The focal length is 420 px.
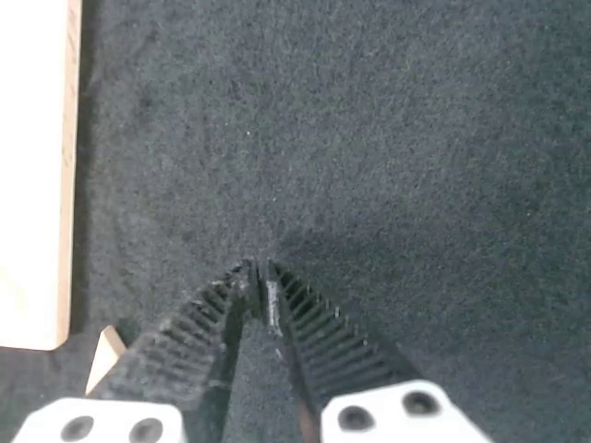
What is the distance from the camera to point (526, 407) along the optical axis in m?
0.145

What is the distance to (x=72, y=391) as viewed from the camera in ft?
0.470

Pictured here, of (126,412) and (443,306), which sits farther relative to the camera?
(443,306)

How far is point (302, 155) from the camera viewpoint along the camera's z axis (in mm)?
133

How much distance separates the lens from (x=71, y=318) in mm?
140

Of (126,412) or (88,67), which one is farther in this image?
(88,67)

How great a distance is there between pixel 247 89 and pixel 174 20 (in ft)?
0.097

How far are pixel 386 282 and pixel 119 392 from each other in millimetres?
88

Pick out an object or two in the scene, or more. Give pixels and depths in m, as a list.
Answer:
- tray [36,184]: 0.131 m

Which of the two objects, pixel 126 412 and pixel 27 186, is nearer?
pixel 126 412

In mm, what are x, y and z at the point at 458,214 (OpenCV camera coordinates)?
(54, 0, 136)

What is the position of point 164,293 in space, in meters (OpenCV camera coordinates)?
(-0.041, 0.026, 0.139)

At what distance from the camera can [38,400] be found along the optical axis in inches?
5.65

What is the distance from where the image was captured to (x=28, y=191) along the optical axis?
131 mm

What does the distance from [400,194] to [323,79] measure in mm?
44

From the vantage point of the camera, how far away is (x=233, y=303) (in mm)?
107

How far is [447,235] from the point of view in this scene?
0.449ft
